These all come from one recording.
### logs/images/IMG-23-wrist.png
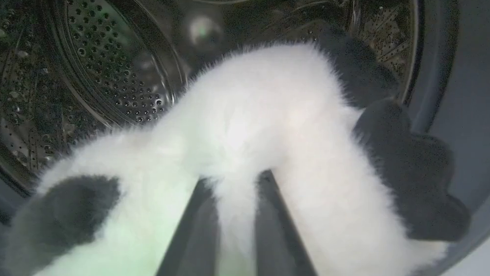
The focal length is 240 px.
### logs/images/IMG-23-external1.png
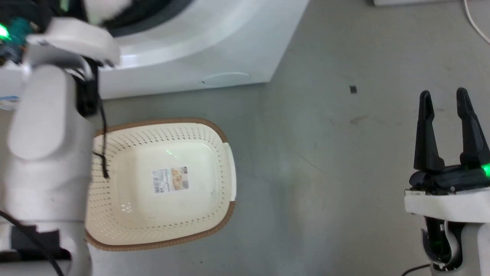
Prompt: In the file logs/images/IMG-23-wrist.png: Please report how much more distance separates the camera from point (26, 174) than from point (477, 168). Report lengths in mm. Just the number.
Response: 74

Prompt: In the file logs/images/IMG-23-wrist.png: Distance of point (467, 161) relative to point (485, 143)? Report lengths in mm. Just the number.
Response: 13

